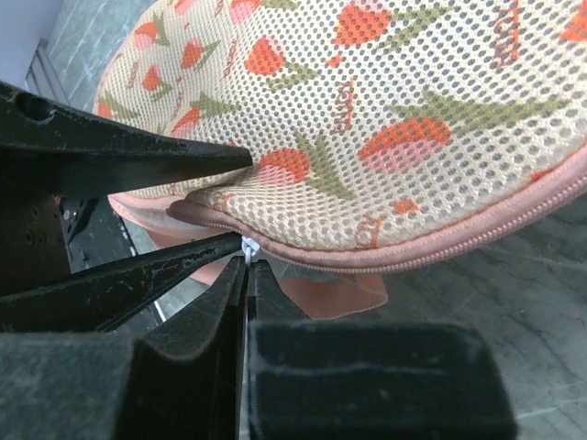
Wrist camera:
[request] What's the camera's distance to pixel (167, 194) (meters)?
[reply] 0.174 m
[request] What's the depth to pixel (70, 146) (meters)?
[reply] 0.102 m
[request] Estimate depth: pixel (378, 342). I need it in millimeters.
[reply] 33 mm
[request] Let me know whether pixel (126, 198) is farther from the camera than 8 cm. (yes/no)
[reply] Yes
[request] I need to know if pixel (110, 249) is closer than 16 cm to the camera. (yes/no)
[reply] No
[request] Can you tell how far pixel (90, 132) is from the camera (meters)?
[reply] 0.108 m
